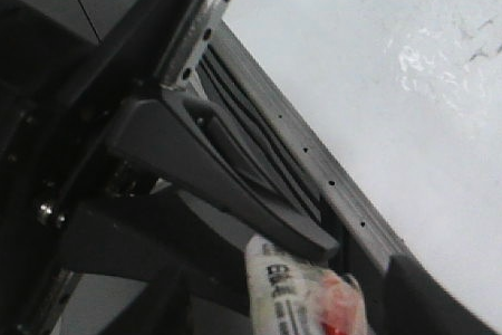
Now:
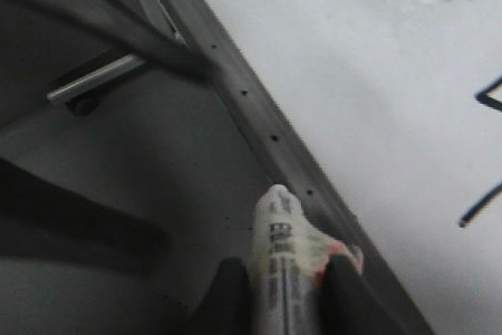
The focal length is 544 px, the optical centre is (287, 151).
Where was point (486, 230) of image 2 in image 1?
out of view
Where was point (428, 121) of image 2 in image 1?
[460, 152]
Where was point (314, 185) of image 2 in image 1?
[365, 217]
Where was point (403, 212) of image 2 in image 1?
[443, 231]
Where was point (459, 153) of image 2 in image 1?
[487, 175]
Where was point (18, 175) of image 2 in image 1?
moved
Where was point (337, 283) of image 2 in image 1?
on the gripper
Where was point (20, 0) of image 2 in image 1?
moved
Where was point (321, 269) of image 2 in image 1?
on the gripper
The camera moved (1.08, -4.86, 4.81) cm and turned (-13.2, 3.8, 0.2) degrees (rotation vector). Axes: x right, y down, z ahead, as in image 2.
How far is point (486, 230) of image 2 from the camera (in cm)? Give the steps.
Same point in image 1: out of view, so can't triangulate
Depth by eye ≈ 20.1 cm
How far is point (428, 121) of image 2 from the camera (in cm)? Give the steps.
Same point in image 1: (460, 152)
Lens distortion: small
Without the rotation = (460, 152) rotated by (13.2, -3.8, -0.2) degrees = (425, 25)
Disparity in y = 25 − 121 = -96 px
Pixels from centre = 25 − 151 = -126 px
Depth = (focal length × move down − pixels from centre × move ahead) ÷ disparity = (544 × (-4.86) − (-126) × 4.81) ÷ (-96) = (-2643.84 − (-606.06)) ÷ (-96) = -2037.78 ÷ (-96) = 21.2 cm
